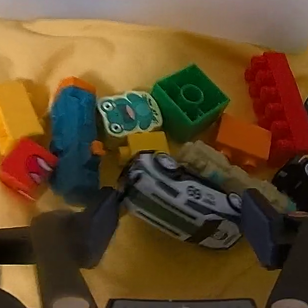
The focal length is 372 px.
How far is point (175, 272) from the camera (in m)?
0.157
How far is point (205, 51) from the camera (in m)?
0.232
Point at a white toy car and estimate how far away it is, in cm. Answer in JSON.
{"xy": [184, 199], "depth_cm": 14.7}
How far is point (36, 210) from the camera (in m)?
0.153
